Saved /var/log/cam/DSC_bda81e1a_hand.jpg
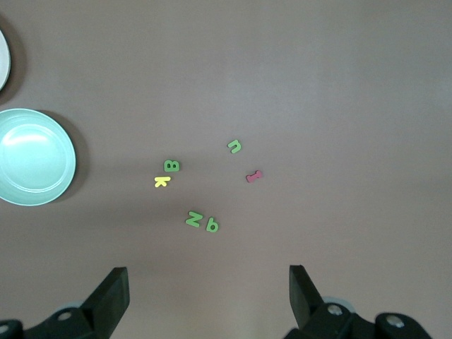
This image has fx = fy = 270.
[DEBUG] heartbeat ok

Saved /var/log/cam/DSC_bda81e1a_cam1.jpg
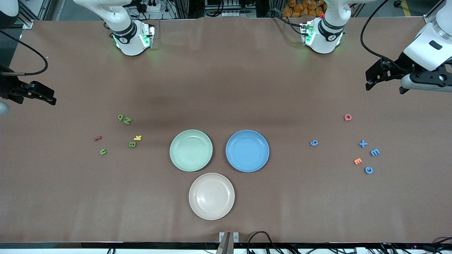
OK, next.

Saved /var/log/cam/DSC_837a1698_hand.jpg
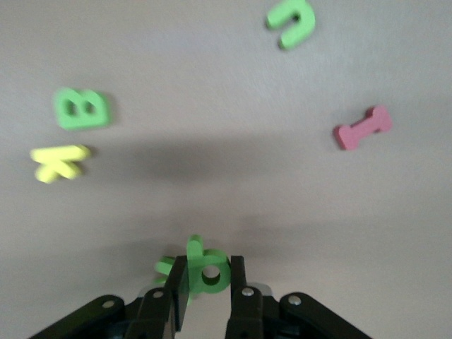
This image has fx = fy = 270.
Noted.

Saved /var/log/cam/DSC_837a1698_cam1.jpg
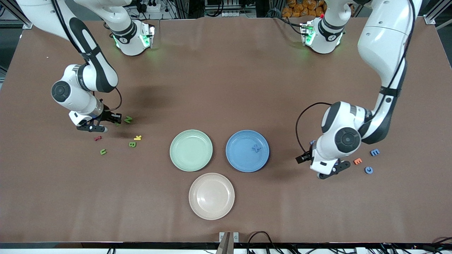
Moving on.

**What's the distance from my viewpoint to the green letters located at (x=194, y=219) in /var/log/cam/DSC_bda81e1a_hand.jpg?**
About 61 cm

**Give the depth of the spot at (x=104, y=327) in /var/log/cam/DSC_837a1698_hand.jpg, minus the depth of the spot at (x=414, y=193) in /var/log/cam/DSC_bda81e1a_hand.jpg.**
-53 cm

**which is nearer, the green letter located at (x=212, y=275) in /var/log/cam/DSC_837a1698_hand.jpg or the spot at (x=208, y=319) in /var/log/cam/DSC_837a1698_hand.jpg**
The green letter located at (x=212, y=275) in /var/log/cam/DSC_837a1698_hand.jpg

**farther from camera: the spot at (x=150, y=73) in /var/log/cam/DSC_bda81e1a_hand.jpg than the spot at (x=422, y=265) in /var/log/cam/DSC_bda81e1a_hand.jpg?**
No

